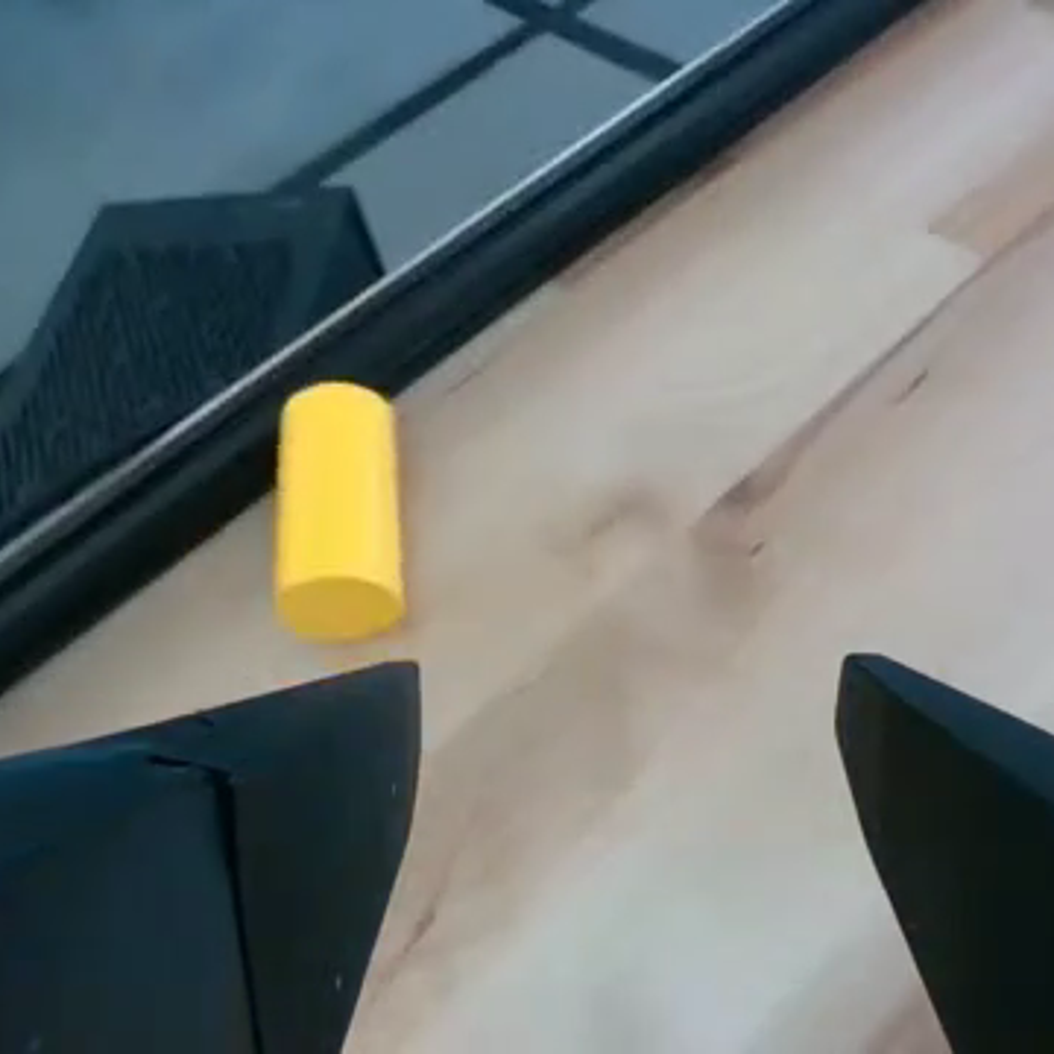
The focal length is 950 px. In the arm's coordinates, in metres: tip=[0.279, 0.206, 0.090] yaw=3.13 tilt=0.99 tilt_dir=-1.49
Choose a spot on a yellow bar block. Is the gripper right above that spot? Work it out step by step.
Yellow bar block: pixel (338, 449)
Spot straight below the gripper: (667, 925)
Gap right in the picture ≈ -0.074 m
Gap up in the picture ≈ 0.113 m
Picture right, in the arm's axes = (cos(yaw), sin(yaw)) = (cos(3.13), sin(3.13)) = (-1.000, 0.012)
Picture up, in the arm's axes = (-sin(yaw), cos(yaw)) = (-0.012, -1.000)
Move = gap right · picture right + gap up · picture up = -0.074 · (-1.000, 0.012) + 0.113 · (-0.012, -1.000) = (0.073, -0.114) m
Target = tip + move = (0.279, 0.206) + (0.073, -0.114) = (0.352, 0.092) m
Distance to move = √(0.073² + (-0.114)²) = 0.135 m
Lined up (within 0.02 m)? 0.135 ≥ 0.02, so no
